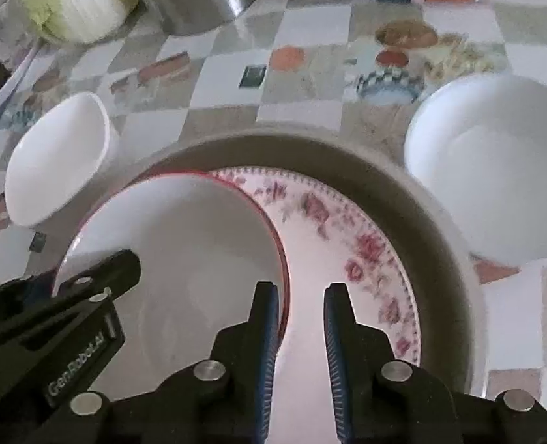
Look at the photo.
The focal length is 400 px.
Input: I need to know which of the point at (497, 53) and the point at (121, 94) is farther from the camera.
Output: The point at (121, 94).
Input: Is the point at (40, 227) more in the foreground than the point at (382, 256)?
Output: No.
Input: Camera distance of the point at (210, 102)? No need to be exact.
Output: 32 centimeters.
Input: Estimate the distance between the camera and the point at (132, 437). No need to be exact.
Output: 7 centimeters.
